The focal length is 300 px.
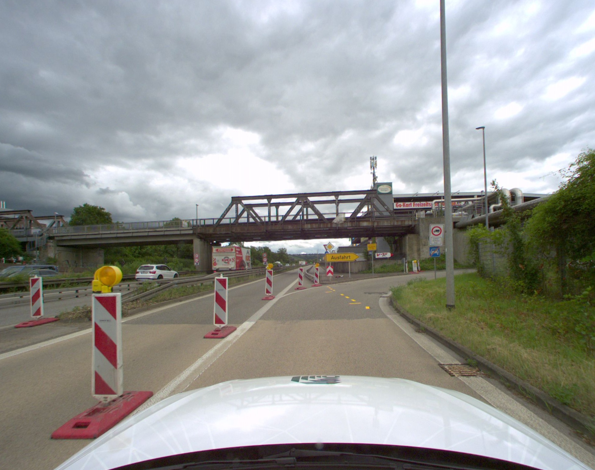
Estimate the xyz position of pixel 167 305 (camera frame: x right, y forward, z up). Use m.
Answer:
(-4.80, 11.06, -2.62)

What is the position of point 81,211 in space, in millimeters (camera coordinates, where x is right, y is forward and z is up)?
(-41491, 59889, 4246)

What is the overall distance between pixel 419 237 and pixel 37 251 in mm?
55398

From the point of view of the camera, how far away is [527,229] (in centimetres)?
862

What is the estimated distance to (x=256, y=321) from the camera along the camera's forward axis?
305 inches

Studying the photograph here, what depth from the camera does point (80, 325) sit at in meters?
7.81

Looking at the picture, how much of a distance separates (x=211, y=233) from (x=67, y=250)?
24.5 metres

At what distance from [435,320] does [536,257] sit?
552 cm

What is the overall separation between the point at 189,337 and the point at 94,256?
58766 mm

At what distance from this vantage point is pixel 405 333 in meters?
6.05

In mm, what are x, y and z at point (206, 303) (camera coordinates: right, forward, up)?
(-3531, 11562, -2657)

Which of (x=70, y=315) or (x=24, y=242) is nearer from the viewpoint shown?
(x=70, y=315)

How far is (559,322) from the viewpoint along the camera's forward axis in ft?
18.0

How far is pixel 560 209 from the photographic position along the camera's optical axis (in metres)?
7.38

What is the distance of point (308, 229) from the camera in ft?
139

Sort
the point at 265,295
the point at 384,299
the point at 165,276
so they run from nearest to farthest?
the point at 384,299
the point at 265,295
the point at 165,276

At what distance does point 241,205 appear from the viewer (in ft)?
149

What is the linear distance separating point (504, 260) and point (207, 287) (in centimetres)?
1417

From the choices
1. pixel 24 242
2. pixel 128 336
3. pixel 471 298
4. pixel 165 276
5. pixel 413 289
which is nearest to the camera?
pixel 128 336

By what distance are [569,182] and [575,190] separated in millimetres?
526

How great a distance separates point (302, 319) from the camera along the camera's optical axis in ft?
26.2

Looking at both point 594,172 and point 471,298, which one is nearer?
point 594,172

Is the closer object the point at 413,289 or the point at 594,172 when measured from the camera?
the point at 594,172
